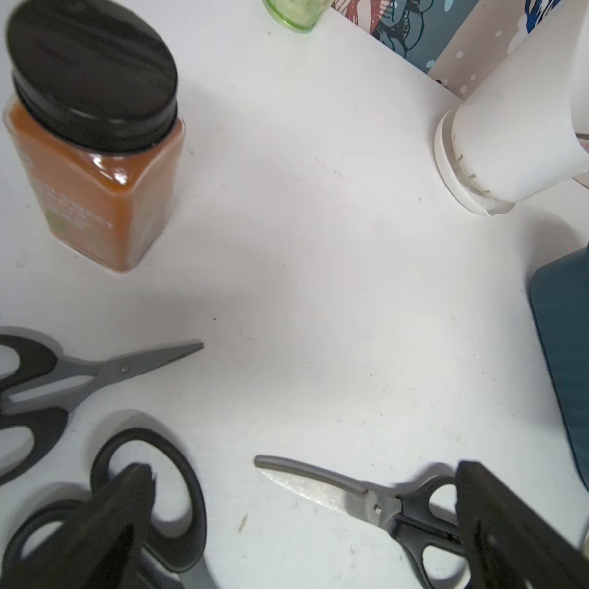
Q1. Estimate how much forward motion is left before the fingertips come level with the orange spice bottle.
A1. 39 mm

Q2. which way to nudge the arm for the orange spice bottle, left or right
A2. Left

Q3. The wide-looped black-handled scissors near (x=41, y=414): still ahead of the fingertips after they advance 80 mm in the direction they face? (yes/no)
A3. No

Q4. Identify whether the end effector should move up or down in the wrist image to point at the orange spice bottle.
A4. Up

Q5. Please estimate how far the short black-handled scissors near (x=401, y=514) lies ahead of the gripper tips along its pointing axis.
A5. 64 mm

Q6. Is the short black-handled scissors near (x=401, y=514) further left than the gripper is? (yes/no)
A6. No

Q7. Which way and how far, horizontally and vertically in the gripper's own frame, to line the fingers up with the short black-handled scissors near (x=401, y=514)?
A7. Right 60 mm, down 125 mm

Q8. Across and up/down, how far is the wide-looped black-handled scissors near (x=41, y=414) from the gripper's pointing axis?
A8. Left 116 mm, down 24 mm

